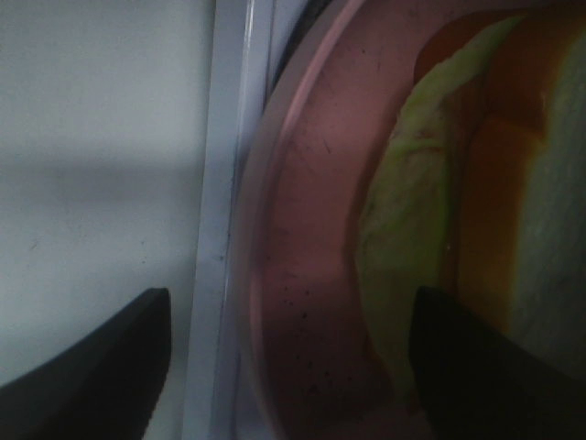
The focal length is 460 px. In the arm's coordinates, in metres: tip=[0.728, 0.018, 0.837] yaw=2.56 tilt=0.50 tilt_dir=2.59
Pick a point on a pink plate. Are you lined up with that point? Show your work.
Pink plate: pixel (312, 229)
Where the gripper would land: (230, 256)
Offset right in the picture ≈ 0.022 m
Offset up in the picture ≈ 0.012 m
Picture right, in the arm's axes = (cos(yaw), sin(yaw)) = (cos(2.56), sin(2.56)) = (-0.836, 0.549)
Picture up, in the arm's axes = (-sin(yaw), cos(yaw)) = (-0.549, -0.836)
Move = offset right × picture right + offset up × picture up = 0.022 × (-0.836, 0.549) + 0.012 × (-0.549, -0.836) = (-0.025, 0.002) m
Target = tip + move = (0.728, 0.018) + (-0.025, 0.002) = (0.703, 0.020) m
Distance to move = √((-0.025)² + 0.002²) = 0.025 m
Lined up (within 0.02 m)? 0.025 ≥ 0.02, so no
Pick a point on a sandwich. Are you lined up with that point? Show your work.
Sandwich: pixel (476, 182)
Where the gripper would land: (230, 256)
Offset right in the picture ≈ 0.066 m
Offset up in the picture ≈ 0.029 m
Picture right, in the arm's axes = (cos(yaw), sin(yaw)) = (cos(2.56), sin(2.56)) = (-0.836, 0.549)
Picture up, in the arm's axes = (-sin(yaw), cos(yaw)) = (-0.549, -0.836)
Move = offset right × picture right + offset up × picture up = 0.066 × (-0.836, 0.549) + 0.029 × (-0.549, -0.836) = (-0.071, 0.012) m
Target = tip + move = (0.728, 0.018) + (-0.071, 0.012) = (0.657, 0.030) m
Distance to move = √((-0.071)² + 0.012²) = 0.072 m
Lined up (within 0.02 m)? 0.072 ≥ 0.02, so no
